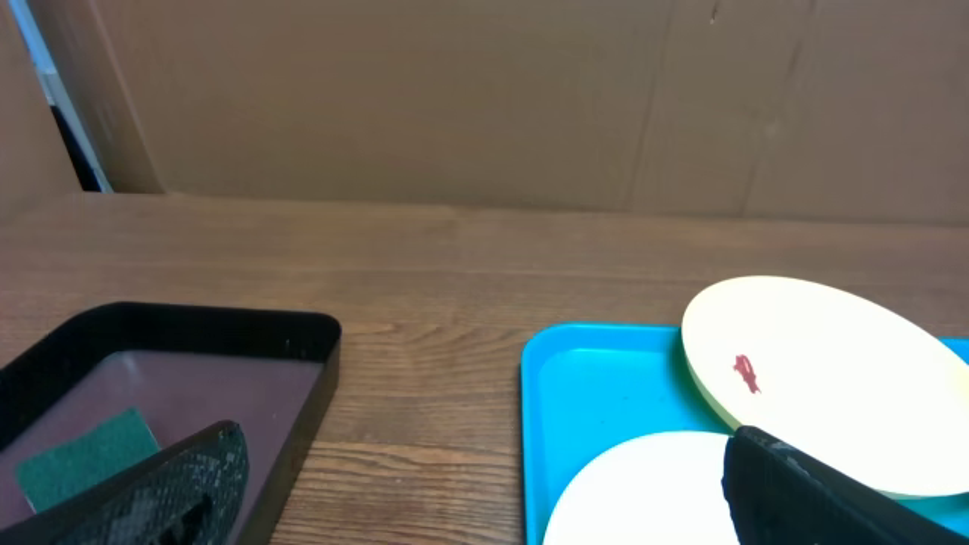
Prompt: Would a sideways shift to the camera's right take the gripper away from or toward the dark green sponge at [65, 470]?
Response: away from

Prompt: To close up the packing gap between the gripper and the dark green sponge at [65, 470], which direction should the dark green sponge at [65, 470] be pushed, as seen from the camera, right or left?
Response: right

